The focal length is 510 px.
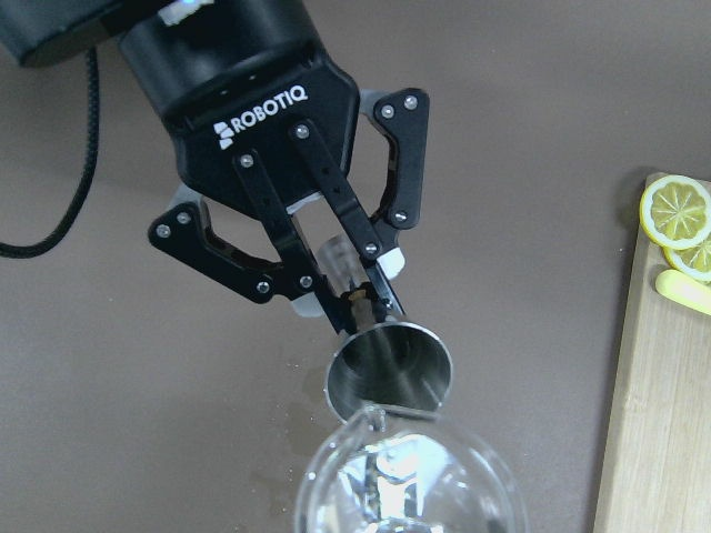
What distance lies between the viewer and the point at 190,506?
39.9cm

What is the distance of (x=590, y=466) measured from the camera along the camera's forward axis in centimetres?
42.4

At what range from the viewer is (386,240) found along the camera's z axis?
207 millimetres

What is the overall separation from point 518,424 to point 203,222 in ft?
1.070

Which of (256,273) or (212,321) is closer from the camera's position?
(256,273)

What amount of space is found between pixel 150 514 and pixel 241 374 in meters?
0.128

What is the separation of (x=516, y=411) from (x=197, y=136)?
34.4 centimetres

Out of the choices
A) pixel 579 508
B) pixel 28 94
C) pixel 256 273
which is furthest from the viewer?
pixel 579 508

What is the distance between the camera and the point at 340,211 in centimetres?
19.6

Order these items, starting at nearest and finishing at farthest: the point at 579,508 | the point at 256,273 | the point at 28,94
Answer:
the point at 256,273 < the point at 28,94 < the point at 579,508

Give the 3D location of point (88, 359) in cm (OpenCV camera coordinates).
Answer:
(-20.6, 7.2, 39.4)

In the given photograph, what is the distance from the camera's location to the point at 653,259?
410 millimetres

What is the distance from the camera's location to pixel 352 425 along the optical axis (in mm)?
156

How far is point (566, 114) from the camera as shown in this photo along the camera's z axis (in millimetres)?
424

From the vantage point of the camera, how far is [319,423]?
0.407 m

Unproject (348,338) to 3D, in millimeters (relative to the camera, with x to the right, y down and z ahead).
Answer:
(-3, 28, 195)

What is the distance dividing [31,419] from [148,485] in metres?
0.102

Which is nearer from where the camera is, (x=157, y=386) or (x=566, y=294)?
(x=157, y=386)

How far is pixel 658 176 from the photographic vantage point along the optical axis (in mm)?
417

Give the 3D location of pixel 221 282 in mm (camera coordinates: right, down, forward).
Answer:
(-53, 7, 202)

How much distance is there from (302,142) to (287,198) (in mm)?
22

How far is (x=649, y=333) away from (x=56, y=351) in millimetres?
464

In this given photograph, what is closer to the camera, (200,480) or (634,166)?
(200,480)
